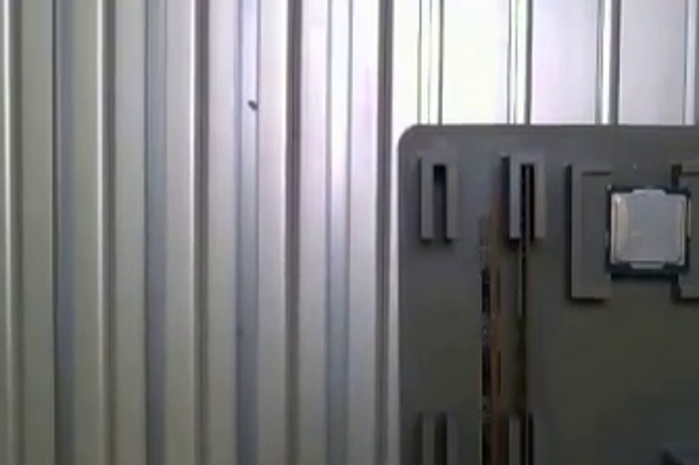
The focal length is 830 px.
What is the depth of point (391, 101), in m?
0.358
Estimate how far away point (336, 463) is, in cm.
36.4
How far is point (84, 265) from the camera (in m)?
0.355
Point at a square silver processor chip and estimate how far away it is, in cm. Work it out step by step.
Position in the image: (647, 217)
Edge pixels: (648, 188), (648, 270)
Span in the image = 270 − 188 = 82 px
Physical span ≈ 3.4 cm
Distance from the camera = focal length × physical span ÷ span in the image = 830 × 3.4 ÷ 82 = 34.4 cm
